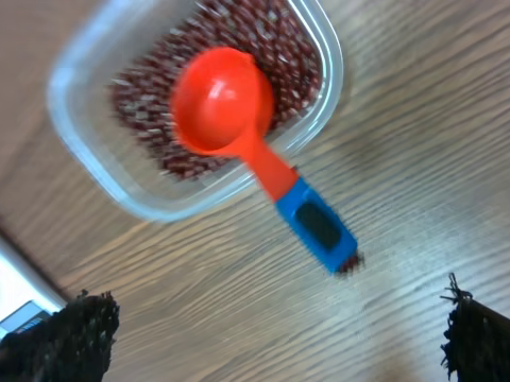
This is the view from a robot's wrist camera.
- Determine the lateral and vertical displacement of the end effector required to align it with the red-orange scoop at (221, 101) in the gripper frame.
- left 1.7 inches, then up 1.2 inches
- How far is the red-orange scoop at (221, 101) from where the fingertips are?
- 6.3 inches
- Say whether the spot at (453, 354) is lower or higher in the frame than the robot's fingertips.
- lower
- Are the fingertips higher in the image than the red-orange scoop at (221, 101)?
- no
